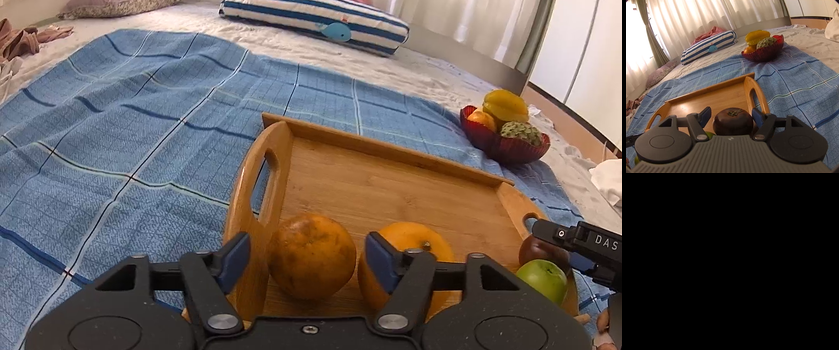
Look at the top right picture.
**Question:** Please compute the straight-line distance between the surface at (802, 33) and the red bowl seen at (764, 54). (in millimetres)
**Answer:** 548 millimetres

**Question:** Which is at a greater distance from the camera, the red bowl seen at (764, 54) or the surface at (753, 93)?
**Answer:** the red bowl seen at (764, 54)

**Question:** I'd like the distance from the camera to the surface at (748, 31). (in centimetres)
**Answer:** 135.1 centimetres

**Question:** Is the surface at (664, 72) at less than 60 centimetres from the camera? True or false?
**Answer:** false

